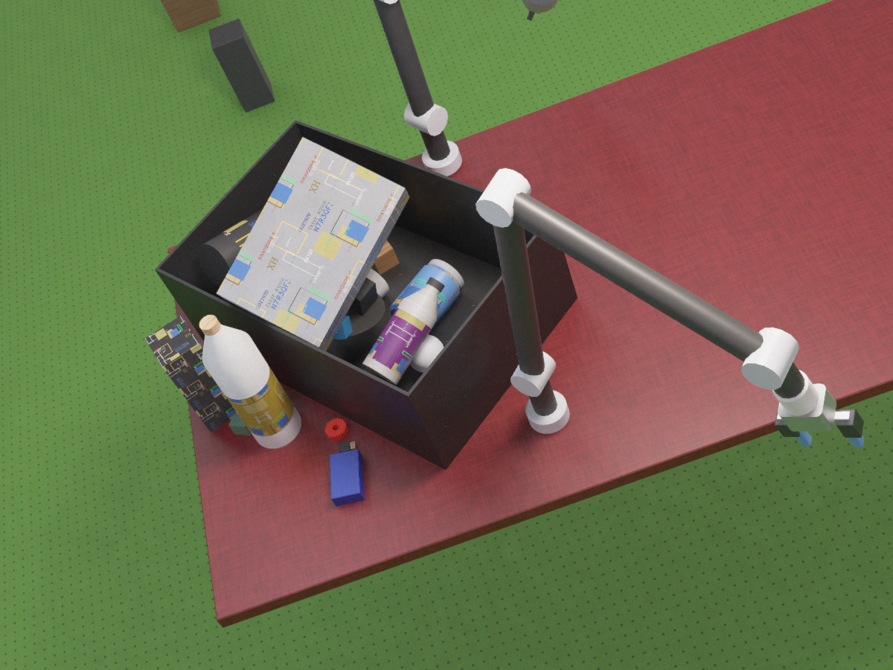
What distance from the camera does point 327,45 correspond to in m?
4.40

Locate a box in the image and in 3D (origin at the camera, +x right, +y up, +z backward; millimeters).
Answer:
(190, 372), at (-438, -64, -2230)

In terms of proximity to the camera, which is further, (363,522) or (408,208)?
(408,208)

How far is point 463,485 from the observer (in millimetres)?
2135

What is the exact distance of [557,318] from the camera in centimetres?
227.5

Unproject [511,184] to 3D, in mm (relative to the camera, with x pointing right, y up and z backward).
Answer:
(85, 195, -1693)

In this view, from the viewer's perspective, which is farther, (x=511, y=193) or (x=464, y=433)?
(x=464, y=433)

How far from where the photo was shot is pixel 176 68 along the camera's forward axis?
4.55 meters

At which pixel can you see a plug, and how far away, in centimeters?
(347, 446), 223.4 centimeters

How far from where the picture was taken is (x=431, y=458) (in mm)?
2163

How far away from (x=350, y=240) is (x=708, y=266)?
24.73 inches

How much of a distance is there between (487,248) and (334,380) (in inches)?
15.87

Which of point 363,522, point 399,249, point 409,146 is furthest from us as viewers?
point 409,146

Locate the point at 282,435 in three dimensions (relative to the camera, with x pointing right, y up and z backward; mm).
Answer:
(-285, -174, -2262)

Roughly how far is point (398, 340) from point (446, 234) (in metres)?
0.32

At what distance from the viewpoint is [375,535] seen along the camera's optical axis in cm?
212.2

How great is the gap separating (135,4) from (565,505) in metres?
3.43

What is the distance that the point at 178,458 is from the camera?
3492 millimetres

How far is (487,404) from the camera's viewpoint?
2.19 m
